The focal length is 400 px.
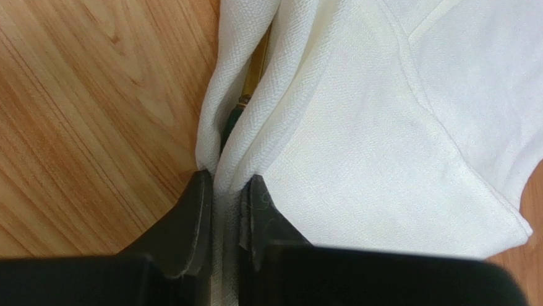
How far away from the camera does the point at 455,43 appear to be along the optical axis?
22.7cm

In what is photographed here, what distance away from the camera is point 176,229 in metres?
0.092

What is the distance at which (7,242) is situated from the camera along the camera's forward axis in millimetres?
116

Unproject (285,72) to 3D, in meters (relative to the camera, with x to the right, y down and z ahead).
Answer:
(0.004, -0.026, 0.131)

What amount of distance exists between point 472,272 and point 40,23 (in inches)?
4.77

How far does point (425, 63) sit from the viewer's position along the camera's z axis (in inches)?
8.50

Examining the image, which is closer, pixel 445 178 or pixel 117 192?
pixel 117 192

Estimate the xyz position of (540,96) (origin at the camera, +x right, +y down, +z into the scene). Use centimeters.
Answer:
(18.2, -3.8, 29.1)

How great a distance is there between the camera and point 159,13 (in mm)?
129

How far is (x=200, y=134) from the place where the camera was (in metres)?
0.141

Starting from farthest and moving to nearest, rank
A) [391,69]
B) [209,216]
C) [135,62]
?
1. [391,69]
2. [135,62]
3. [209,216]

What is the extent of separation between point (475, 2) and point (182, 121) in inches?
7.12

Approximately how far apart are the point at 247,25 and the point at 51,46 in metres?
0.064

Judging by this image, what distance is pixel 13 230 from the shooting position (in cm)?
11.6

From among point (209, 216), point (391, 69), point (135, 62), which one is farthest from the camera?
point (391, 69)

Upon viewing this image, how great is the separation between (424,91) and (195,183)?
142mm

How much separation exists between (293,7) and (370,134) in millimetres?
88

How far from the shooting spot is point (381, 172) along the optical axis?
21.1cm

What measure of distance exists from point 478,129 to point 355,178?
0.347ft

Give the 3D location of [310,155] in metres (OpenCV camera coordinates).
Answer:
(0.017, 0.001, 0.181)

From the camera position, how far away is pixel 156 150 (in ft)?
0.458

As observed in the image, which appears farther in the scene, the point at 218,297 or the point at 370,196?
the point at 370,196
